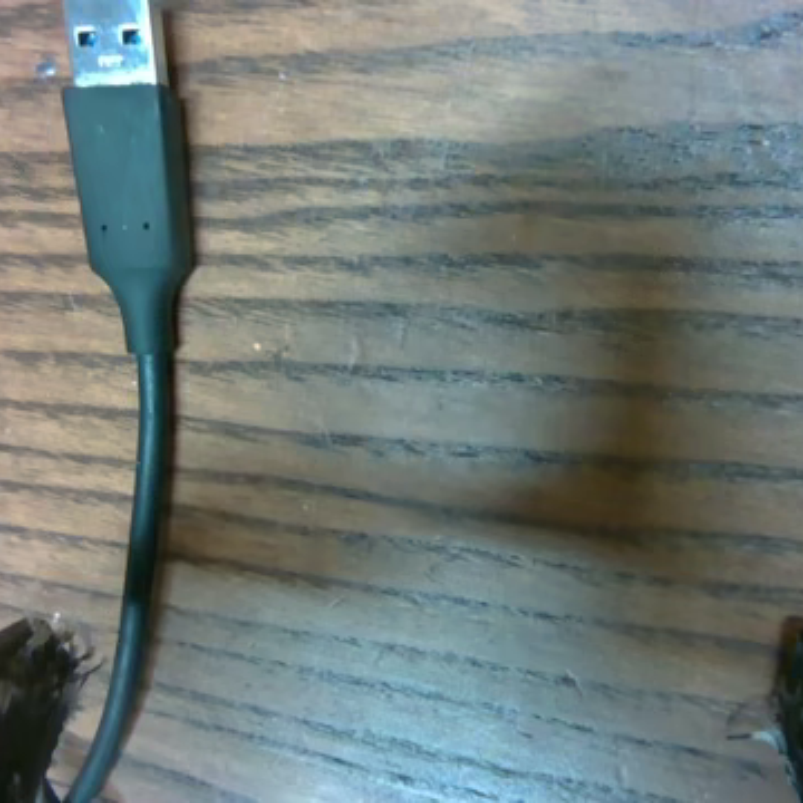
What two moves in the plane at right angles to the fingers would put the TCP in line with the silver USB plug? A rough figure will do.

left 4 cm / up 7 cm

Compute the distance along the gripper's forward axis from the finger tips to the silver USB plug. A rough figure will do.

about 3 cm

